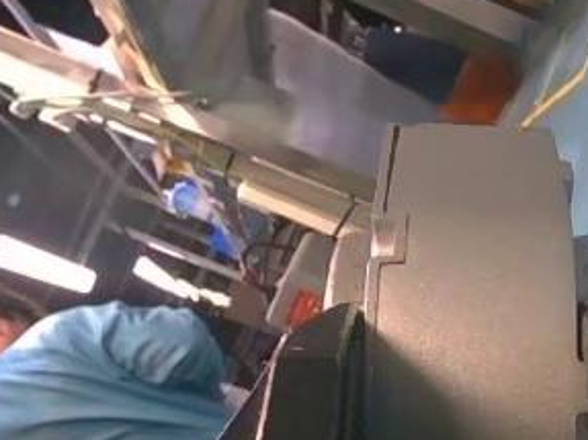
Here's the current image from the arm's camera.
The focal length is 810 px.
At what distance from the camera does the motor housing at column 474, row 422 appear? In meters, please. Depth: 0.089 meters.
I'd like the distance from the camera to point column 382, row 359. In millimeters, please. Roughly 92 millimeters.
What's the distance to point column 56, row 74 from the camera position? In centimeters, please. Maybe 92.9 centimeters.
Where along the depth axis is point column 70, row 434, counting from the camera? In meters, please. I'd estimate 1.152 meters.
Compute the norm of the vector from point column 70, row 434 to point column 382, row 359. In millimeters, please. It's about 1143 millimeters.
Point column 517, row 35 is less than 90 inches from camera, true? yes
